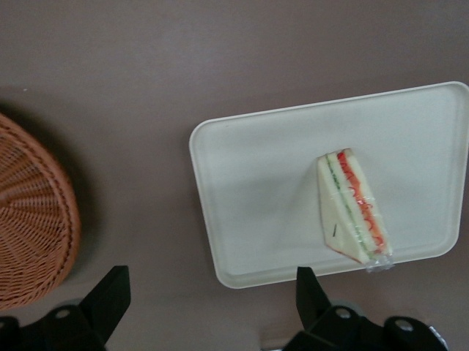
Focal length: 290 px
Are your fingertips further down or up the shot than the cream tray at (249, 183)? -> Down.
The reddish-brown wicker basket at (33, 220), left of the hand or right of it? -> left
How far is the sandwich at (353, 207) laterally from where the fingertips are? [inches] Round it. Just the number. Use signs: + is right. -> +6
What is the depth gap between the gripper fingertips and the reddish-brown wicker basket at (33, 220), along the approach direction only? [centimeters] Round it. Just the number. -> 22
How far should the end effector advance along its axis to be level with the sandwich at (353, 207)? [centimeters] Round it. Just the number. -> 18
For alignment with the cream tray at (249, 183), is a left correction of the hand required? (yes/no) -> No.
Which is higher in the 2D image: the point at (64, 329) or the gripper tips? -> The gripper tips.
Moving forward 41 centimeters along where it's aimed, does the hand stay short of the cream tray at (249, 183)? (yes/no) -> No.
